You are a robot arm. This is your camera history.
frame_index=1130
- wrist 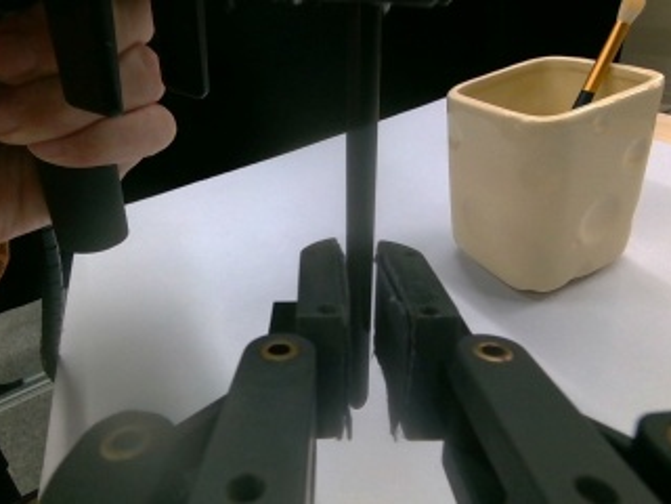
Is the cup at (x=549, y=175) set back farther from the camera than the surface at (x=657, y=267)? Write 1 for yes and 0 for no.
0
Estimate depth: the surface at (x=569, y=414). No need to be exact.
Approximately 58 millimeters.
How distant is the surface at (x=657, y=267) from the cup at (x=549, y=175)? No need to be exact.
Approximately 109 millimeters.
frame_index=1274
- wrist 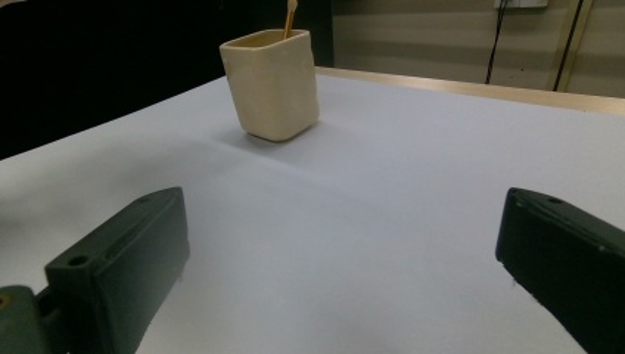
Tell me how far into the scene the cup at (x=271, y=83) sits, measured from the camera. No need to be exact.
Approximately 334 millimeters.
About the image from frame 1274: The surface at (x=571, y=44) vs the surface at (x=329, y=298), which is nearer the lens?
The surface at (x=329, y=298).
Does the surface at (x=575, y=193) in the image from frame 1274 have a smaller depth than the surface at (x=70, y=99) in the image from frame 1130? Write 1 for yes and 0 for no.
0
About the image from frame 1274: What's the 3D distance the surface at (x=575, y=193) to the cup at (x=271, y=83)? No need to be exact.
Approximately 282 millimeters.
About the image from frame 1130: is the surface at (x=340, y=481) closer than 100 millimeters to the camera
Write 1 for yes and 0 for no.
0
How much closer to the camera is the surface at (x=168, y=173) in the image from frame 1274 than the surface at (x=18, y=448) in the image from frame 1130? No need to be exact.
850 millimeters.
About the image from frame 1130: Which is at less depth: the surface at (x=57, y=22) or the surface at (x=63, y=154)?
The surface at (x=57, y=22).
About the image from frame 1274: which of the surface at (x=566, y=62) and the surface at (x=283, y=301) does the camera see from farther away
The surface at (x=566, y=62).
